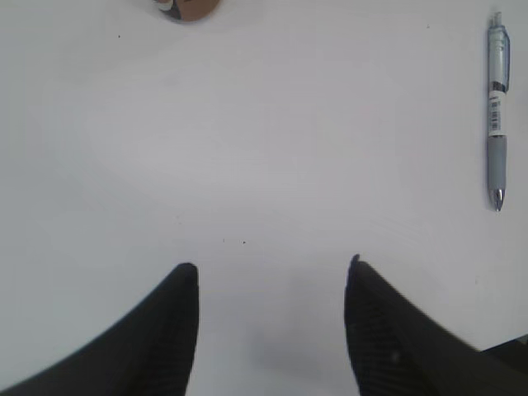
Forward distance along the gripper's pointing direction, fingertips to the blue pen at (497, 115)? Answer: About 8.0 inches.
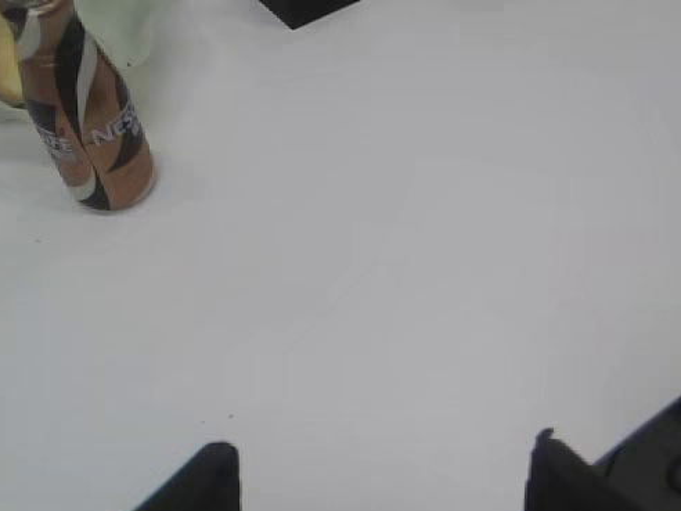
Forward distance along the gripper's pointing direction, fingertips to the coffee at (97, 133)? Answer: About 12.0 inches.
